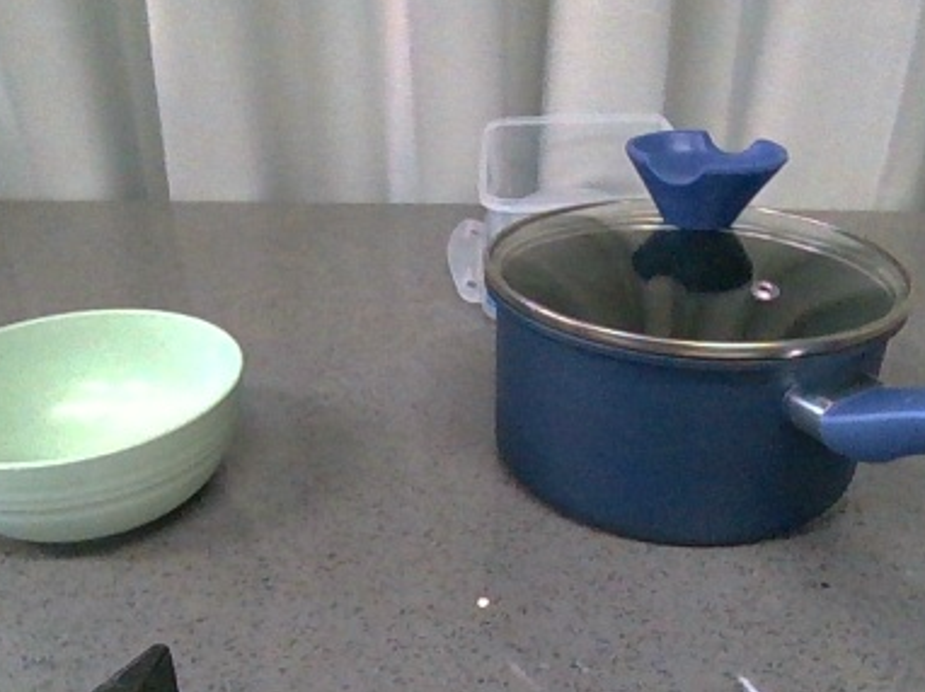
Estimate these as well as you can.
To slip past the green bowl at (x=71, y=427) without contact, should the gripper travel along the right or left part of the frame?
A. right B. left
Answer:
A
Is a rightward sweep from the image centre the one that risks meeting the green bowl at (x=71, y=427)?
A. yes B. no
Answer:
B
